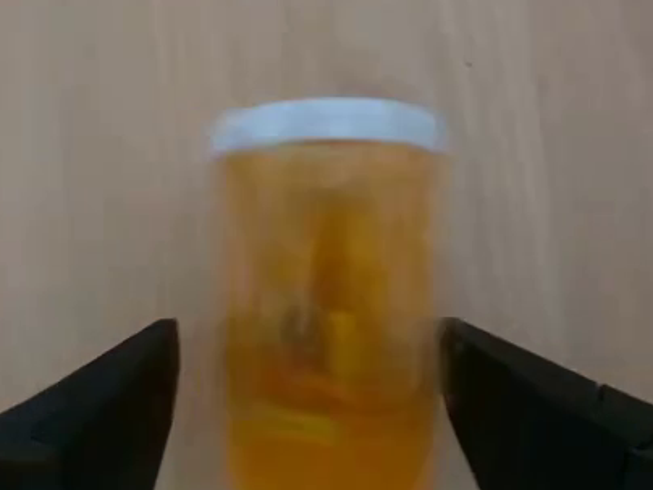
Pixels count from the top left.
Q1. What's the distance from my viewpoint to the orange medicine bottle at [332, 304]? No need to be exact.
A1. The depth is 10 cm.

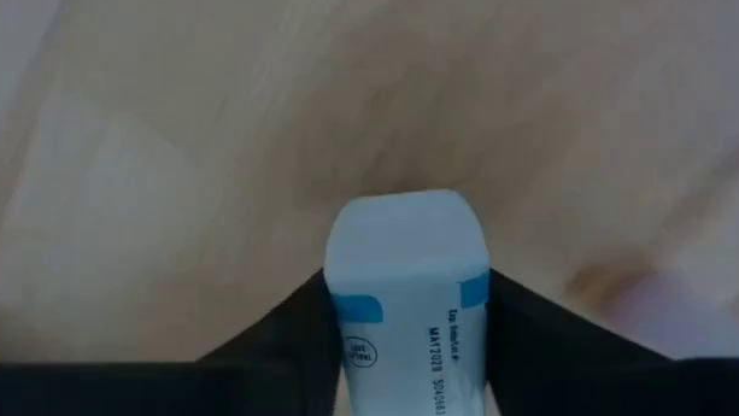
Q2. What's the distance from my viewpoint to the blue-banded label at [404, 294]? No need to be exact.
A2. The depth is 8 cm.

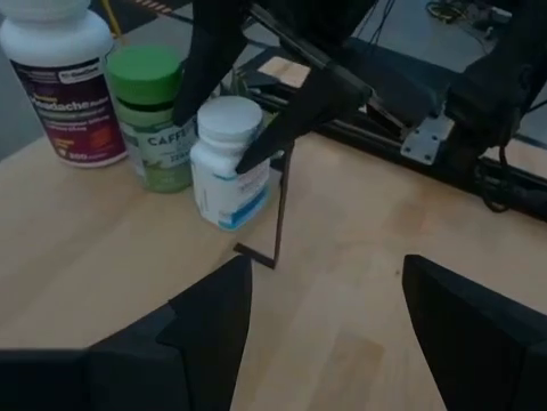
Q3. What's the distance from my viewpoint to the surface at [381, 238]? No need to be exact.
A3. The depth is 46 cm.

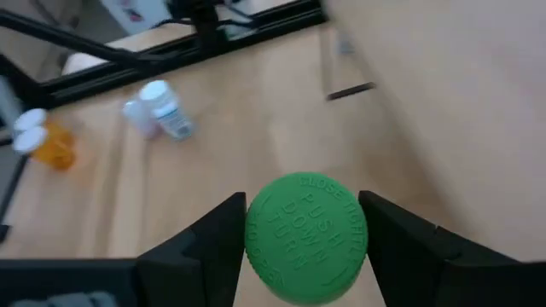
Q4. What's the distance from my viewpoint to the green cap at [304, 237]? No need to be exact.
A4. The depth is 10 cm.

